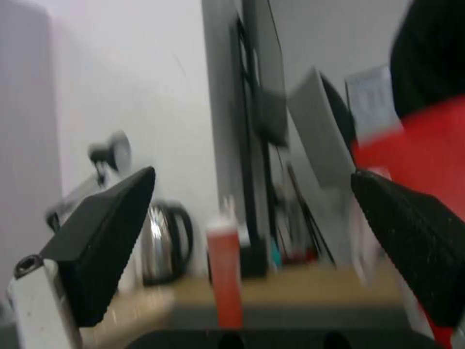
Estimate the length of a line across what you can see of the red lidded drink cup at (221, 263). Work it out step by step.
Physical size: about 6.9 cm
Opposite edges: (209, 265), (239, 262)
Size in the image = sqrt((239 - 209)^2 + (265 - 262)^2) = 30 px
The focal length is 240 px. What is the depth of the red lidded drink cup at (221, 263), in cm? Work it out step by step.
Distance from the camera = focal length * physical size / size in the image = 240 * 6.9 / 30 = 55.2 cm
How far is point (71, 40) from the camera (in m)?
1.104
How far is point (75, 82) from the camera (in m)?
1.108
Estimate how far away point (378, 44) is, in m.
2.754
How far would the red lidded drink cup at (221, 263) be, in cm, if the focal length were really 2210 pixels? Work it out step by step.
Distance from the camera = focal length * physical size / size in the image = 2210 * 6.9 / 30 = 508.3 cm
